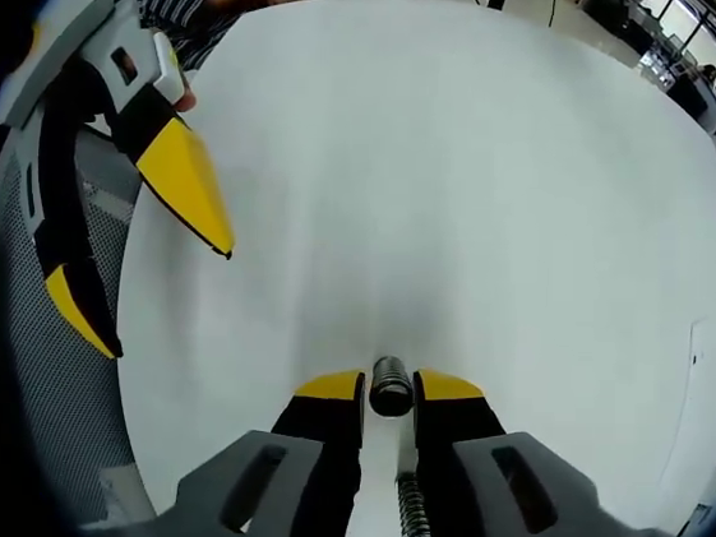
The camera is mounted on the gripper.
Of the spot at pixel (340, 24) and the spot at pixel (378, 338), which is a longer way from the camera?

spot at pixel (340, 24)

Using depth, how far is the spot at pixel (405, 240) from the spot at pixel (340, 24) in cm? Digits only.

26.2

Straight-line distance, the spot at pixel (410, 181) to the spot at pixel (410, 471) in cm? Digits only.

17.7

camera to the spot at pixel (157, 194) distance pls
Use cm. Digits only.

6.7

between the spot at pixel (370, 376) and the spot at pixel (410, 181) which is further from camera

spot at pixel (410, 181)

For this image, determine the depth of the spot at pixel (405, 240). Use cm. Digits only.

15.2

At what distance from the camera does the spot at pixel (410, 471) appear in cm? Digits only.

12.3

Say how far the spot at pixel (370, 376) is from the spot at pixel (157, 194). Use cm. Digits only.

12.9

